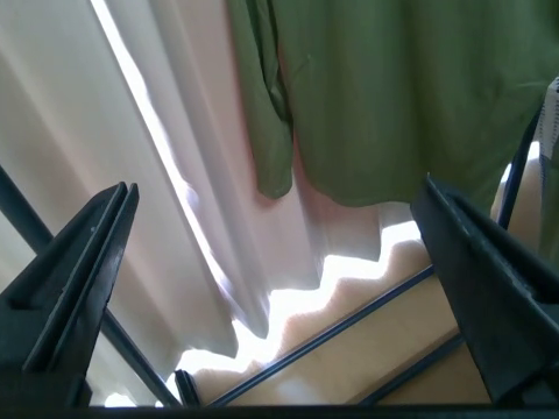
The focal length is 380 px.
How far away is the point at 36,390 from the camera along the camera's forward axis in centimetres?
7.7

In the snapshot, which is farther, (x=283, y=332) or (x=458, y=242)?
(x=283, y=332)

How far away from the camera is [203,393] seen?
0.836m

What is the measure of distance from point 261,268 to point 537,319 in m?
0.749

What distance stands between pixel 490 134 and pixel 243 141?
0.347m

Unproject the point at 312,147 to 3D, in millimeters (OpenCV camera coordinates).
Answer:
(48, -94, 577)

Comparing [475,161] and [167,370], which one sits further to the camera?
[167,370]

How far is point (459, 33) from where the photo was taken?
414mm

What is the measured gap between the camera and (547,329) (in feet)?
0.319

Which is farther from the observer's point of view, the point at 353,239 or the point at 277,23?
the point at 353,239

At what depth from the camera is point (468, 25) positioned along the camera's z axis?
0.406 metres

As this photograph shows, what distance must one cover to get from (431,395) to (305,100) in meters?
0.628

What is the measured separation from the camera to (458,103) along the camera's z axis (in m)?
0.462

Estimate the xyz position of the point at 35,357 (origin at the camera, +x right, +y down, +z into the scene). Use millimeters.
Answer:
(-55, 34, 81)

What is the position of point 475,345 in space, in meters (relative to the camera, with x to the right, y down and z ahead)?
(0.060, 0.042, 0.123)

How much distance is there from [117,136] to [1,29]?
0.171 m

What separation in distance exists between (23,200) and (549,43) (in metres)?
0.516

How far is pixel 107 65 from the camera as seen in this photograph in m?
0.432

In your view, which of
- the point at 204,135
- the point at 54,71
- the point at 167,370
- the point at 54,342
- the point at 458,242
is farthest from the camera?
the point at 167,370

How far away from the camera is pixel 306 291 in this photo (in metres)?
0.951

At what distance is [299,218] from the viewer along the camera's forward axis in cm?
77.1

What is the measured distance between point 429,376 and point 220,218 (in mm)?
540

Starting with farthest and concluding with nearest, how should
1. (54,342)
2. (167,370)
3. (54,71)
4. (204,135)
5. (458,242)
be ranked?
(167,370)
(204,135)
(54,71)
(458,242)
(54,342)
